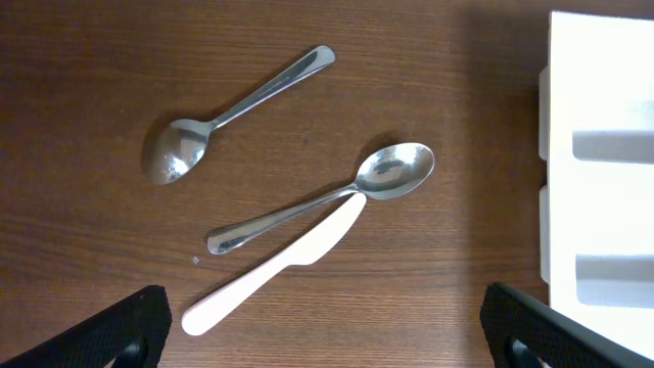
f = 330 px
(1) Measured only along the gripper's pointing direction, how far away from the fingertips is the spoon at 399,167, in centimetres? Reply in plain English.
Solution: About 18.6 centimeters.
(2) Identify whether the pale plastic knife at 207,312 is left or right of the gripper in the image. Reply in plain English.
Solution: For the pale plastic knife at 207,312, it's left.
(3) Should the hand be moved left or right to match up with the spoon at 399,167? Reply in plain English.
Solution: I'm going with right.
(4) how far is the pale plastic knife at 207,312 in front of gripper along the direction its pointing
(Unit: centimetres) Reply in plain English.
Solution: Approximately 12.1 centimeters.
